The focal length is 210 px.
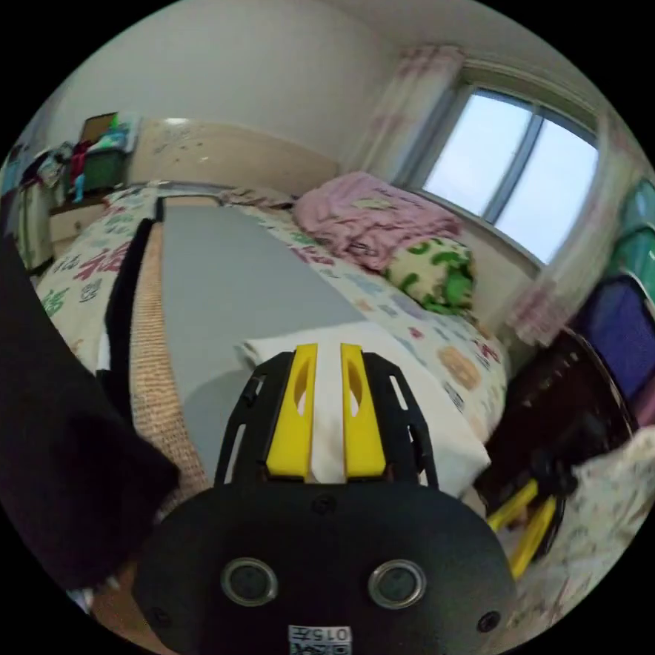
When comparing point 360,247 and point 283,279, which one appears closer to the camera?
point 283,279

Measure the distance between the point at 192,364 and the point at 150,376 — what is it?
78 mm

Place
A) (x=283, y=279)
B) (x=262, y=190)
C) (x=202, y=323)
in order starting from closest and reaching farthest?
(x=202, y=323)
(x=283, y=279)
(x=262, y=190)

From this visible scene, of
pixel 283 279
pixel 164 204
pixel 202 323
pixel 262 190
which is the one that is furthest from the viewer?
pixel 262 190

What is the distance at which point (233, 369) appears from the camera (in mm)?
351

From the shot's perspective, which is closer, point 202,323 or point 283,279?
point 202,323

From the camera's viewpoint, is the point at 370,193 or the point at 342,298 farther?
the point at 370,193

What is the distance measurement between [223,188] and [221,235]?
56.97 inches

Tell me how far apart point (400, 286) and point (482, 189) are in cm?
160.7

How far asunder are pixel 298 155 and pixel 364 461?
2875 millimetres

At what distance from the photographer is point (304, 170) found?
216.7 centimetres

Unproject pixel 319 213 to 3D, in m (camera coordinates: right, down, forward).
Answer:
(-0.054, -0.775, 1.301)

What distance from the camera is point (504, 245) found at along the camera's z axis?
1.242m

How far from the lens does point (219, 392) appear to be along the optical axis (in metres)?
0.306

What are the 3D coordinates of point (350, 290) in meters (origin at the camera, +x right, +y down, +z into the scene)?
(0.089, -0.148, 0.817)

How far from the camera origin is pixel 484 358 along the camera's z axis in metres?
0.883

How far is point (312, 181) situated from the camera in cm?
230.4

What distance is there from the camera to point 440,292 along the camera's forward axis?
3.737ft

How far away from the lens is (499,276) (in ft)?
4.287

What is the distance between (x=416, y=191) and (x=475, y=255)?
994 mm

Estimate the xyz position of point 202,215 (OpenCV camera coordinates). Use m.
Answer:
(-0.722, -0.657, 0.994)

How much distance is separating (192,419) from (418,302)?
3.626 feet

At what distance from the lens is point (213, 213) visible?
1.081 meters
